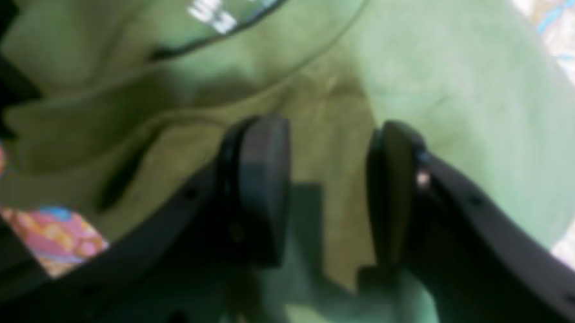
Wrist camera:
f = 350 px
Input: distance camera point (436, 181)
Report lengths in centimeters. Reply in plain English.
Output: In this image, the depth of point (436, 181) is roughly 8.4cm.
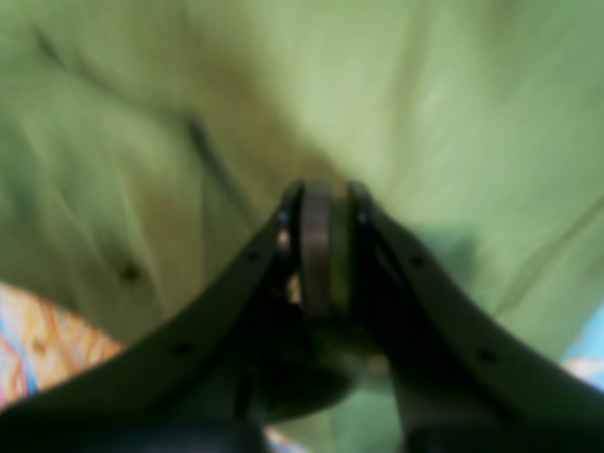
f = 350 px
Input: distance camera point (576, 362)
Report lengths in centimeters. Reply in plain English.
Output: In this image, the depth of point (576, 362) is roughly 14.2cm.
